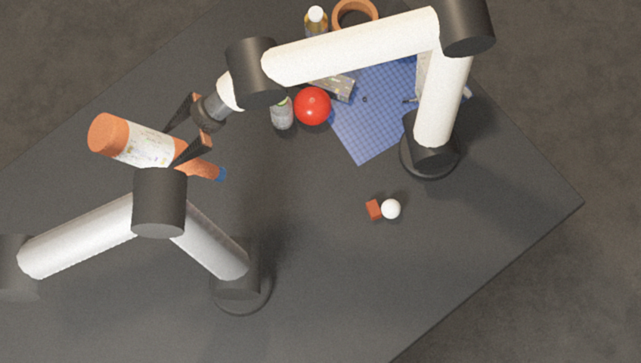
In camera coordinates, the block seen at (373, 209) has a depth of 4.35 m.
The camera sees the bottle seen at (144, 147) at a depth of 3.98 m.
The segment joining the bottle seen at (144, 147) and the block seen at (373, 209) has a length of 0.59 m.
